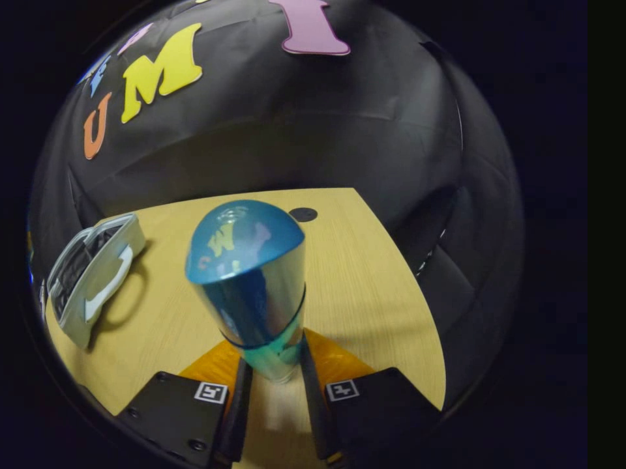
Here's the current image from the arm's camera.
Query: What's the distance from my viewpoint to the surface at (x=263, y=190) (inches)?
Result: 25.5 in.
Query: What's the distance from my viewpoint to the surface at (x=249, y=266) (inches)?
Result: 2.1 in.
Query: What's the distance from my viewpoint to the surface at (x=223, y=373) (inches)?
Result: 3.0 in.
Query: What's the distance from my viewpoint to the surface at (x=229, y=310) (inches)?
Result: 2.4 in.
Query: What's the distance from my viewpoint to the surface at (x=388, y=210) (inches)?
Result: 27.8 in.
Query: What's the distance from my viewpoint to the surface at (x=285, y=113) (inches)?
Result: 20.2 in.
